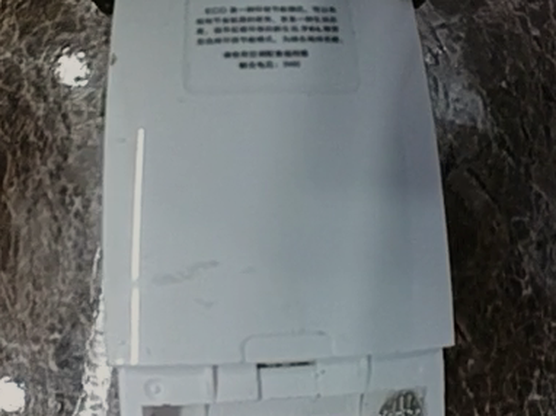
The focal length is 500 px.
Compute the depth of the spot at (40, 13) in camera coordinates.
0.113m.

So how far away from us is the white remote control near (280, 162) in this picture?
0.077m.

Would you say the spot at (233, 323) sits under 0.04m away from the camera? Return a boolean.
False

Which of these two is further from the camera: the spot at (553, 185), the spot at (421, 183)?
The spot at (553, 185).

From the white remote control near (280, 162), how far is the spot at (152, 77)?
0.025m.

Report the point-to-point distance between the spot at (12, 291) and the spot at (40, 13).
0.070m.

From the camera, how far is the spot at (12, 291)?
0.098m.

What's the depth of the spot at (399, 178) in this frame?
0.078m.

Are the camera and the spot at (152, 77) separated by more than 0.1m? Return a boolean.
False

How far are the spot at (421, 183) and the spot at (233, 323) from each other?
0.037m.

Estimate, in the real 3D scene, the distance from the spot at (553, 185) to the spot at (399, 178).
0.051m.

